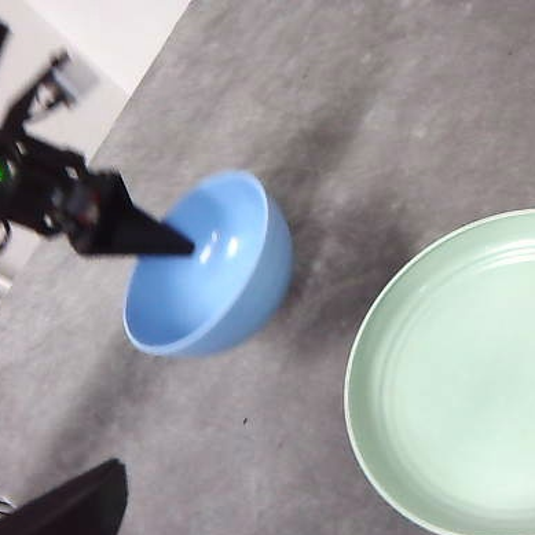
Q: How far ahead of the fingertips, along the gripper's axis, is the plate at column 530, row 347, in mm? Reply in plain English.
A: The forward offset of the plate at column 530, row 347 from the gripper's fingertips along the approach axis is 229 mm.
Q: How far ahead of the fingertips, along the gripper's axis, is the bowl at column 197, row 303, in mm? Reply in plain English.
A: The forward offset of the bowl at column 197, row 303 from the gripper's fingertips along the approach axis is 345 mm.
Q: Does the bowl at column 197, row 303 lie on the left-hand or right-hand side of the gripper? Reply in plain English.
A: With the gripper as reference, the bowl at column 197, row 303 sits to the left.
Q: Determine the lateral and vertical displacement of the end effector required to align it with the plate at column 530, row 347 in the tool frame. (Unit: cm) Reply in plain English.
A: The sideways and vertical offset from the gripper's axis to the plate at column 530, row 347 is 10.3 cm to the right and 6.9 cm down.
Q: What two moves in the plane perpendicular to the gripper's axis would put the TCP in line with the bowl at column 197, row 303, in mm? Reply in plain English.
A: To center the bowl at column 197, row 303 on the tool axis, the gripper moves 120 mm to the left and 81 mm down.
